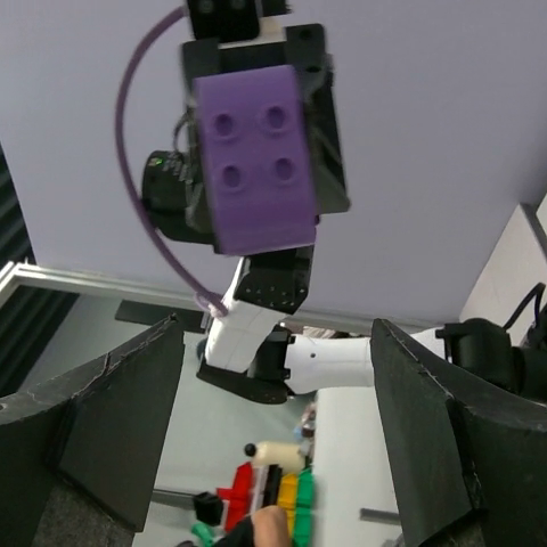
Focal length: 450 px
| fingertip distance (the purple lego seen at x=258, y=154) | 6 centimetres |
